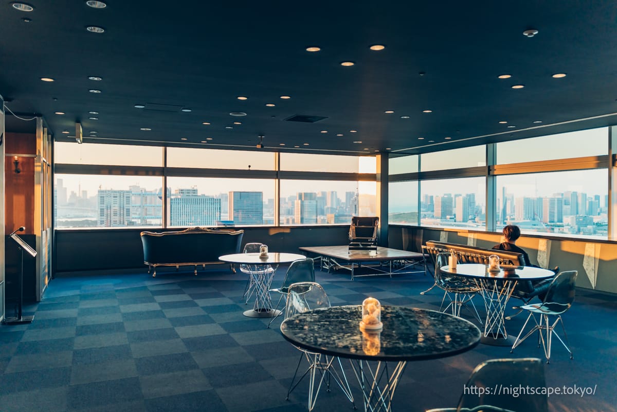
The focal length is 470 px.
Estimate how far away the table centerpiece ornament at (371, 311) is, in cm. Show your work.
Edge pixels: (371, 297), (371, 330)
True size: about 19.1 cm
Apparent size = 330 - 297 = 33 px
Depth = focal length * true size / apparent size = 470 * 19.1 / 33 = 272.0 cm
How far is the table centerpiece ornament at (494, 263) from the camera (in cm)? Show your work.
Edge pixels: (494, 254), (493, 273)
True size: about 20.4 cm
Apparent size = sqrt((494 - 493)^2 + (273 - 254)^2) = 19 px
Depth = focal length * true size / apparent size = 470 * 20.4 / 19 = 504.6 cm
